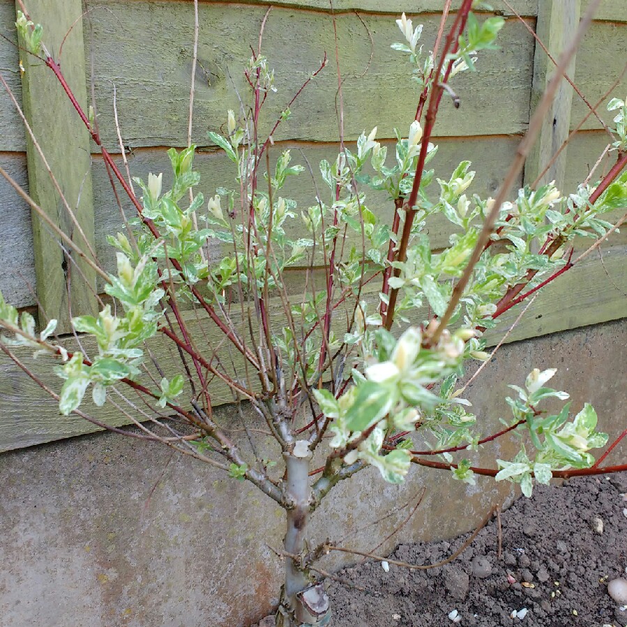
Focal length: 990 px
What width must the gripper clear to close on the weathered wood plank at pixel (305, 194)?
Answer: Roughly 11.3 cm
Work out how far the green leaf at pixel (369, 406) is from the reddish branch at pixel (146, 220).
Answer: Roughly 27.3 cm
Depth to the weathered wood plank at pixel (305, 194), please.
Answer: Roughly 99.6 cm
